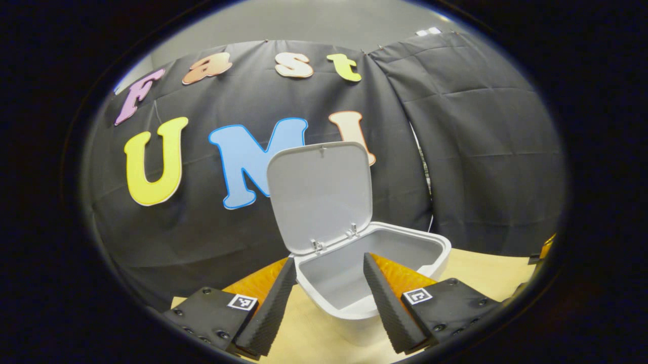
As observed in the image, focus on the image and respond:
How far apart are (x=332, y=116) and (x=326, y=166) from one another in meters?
0.651

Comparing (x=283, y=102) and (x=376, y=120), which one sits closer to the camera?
(x=283, y=102)

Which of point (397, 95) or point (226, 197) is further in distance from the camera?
point (397, 95)

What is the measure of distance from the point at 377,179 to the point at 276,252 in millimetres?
734

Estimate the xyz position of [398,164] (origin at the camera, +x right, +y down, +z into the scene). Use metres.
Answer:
(0.501, -0.159, 0.991)

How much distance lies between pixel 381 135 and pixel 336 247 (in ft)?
3.022

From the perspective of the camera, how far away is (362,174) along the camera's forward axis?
1.210 feet

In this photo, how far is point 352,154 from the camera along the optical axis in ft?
1.162

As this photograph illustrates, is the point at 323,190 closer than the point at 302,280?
No

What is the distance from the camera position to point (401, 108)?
3.259ft

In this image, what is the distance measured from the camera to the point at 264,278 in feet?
0.302

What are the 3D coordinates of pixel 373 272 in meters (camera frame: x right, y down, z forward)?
(0.037, 0.073, 0.100)

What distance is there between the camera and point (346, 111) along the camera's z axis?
891 millimetres

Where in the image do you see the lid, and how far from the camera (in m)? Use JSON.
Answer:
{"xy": [320, 194], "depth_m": 0.326}

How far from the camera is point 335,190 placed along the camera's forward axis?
1.117 feet

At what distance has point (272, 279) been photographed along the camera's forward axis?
9.2cm

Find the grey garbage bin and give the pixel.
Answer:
[354,303]

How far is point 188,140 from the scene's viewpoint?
501mm
